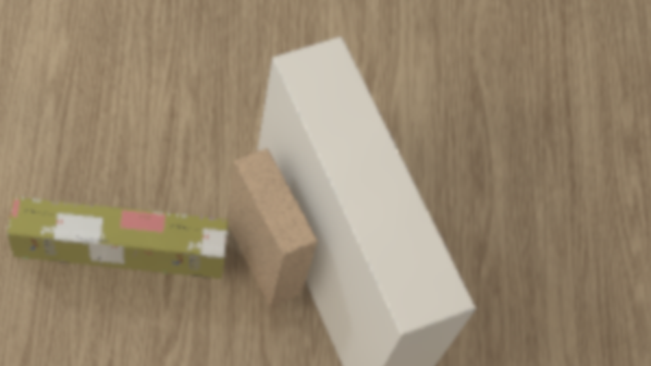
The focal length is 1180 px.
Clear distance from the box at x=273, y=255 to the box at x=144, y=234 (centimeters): 0.7 cm
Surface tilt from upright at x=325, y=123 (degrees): 90°
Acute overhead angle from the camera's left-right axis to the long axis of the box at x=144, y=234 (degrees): 3°
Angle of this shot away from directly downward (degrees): 27°
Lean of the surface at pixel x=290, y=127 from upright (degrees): 0°
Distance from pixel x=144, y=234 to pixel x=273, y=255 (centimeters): 8.3 cm
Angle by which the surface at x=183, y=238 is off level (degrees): 0°
